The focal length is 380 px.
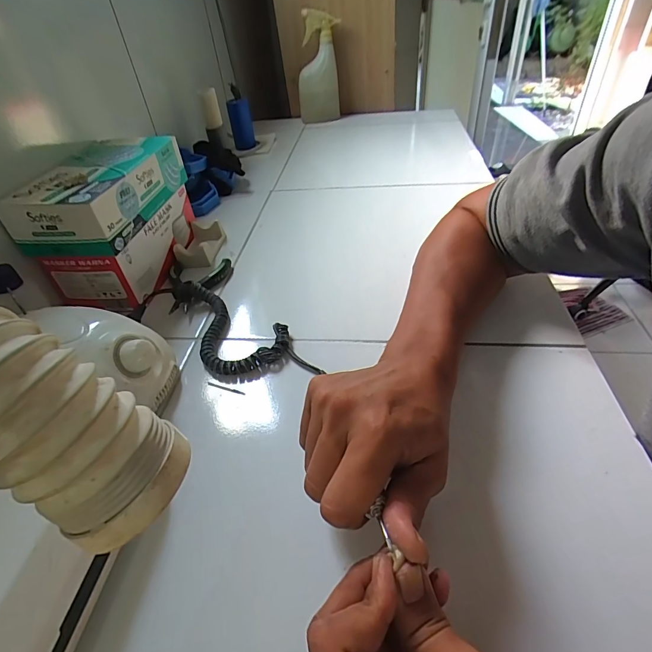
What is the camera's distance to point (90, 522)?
0.524ft

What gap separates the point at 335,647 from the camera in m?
0.157

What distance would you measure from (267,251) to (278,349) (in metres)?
0.492

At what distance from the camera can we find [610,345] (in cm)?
151.1

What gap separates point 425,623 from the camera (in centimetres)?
17.7

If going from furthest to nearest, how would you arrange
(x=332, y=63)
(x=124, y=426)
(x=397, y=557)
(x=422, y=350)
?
(x=332, y=63) > (x=422, y=350) > (x=397, y=557) > (x=124, y=426)

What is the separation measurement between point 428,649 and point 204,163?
73.0cm

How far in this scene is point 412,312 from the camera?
342mm

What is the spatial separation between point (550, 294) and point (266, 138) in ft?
2.614

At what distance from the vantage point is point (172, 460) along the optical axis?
7.03 inches

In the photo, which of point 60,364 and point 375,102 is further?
point 375,102

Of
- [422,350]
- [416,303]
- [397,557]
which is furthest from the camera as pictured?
[416,303]

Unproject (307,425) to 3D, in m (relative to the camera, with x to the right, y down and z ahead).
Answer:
(-0.013, 0.069, 0.267)

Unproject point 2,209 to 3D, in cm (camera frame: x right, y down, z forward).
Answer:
(-32.9, -11.9, 38.4)

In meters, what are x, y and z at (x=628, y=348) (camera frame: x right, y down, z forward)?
(1.157, 0.087, 1.494)

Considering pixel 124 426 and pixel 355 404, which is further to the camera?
pixel 355 404

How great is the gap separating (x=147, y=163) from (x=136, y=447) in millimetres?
404

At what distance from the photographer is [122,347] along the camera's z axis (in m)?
0.331

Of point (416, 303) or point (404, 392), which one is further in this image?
point (416, 303)

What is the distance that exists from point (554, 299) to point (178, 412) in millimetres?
407

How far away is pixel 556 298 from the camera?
1.376 feet

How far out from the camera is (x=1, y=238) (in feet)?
1.337

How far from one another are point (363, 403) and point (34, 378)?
0.160m
